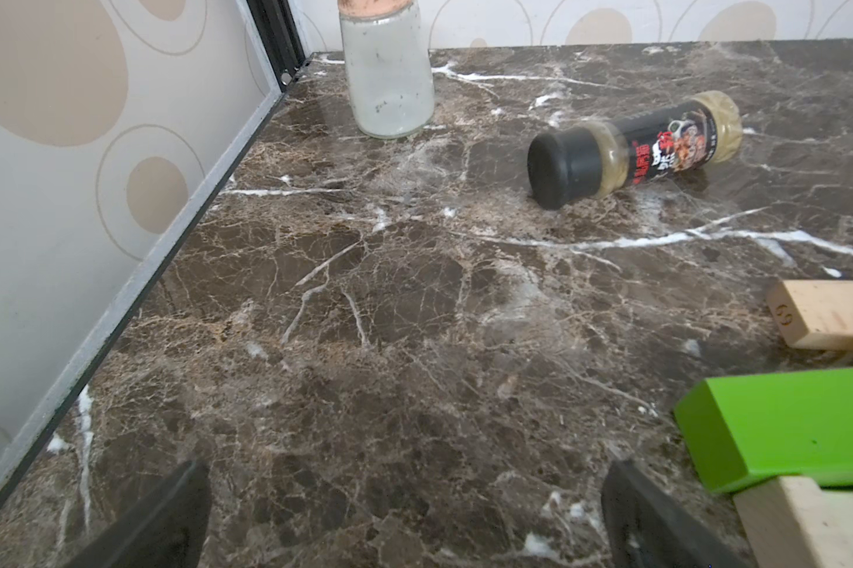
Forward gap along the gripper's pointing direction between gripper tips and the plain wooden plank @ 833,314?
7.1 centimeters

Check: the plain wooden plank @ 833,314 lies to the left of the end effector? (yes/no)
no

